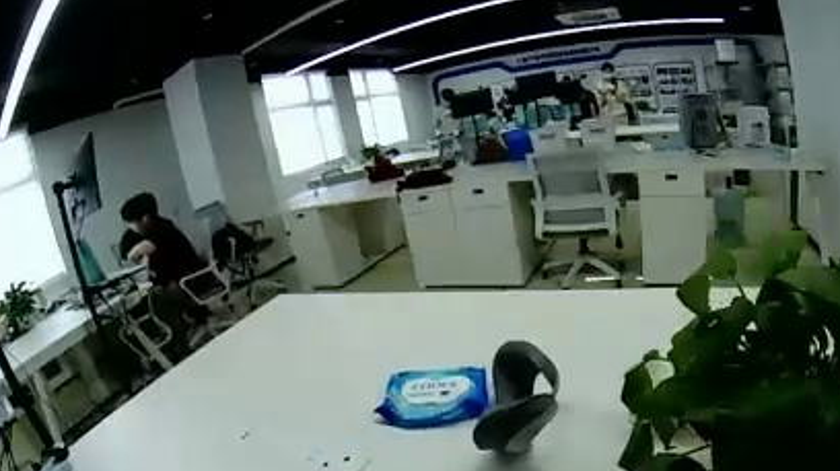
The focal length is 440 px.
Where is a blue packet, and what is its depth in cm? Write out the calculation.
Position in the image: (443, 395)
Opposite edges: (383, 401), (486, 394)
Size in the image = sqrt((486 - 383)**2 + (401 - 394)**2) = 103 px
Actual size ~ 16.3 cm
Distance from the camera = focal length * actual size / size in the image = 440 * 16.3 / 103 = 69.6 cm
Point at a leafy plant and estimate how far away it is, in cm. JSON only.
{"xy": [795, 395], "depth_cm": 19.6}
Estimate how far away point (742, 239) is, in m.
2.850
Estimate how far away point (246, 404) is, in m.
0.798
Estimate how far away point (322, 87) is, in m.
5.855
